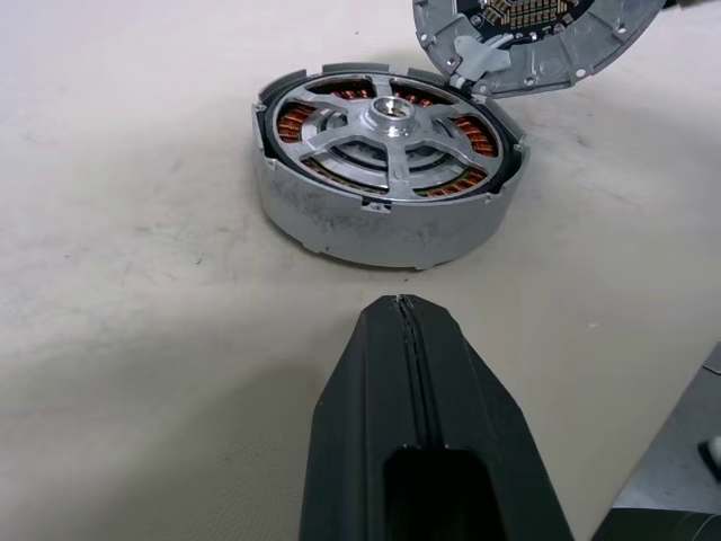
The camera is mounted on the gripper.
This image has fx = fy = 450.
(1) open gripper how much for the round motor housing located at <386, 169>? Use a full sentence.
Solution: The round motor housing located at <386, 169> has a width of 7.9 centimetres.
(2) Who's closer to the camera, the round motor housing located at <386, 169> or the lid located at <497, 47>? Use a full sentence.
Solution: Of the round motor housing located at <386, 169> and the lid located at <497, 47>, nearest the camera position is the round motor housing.
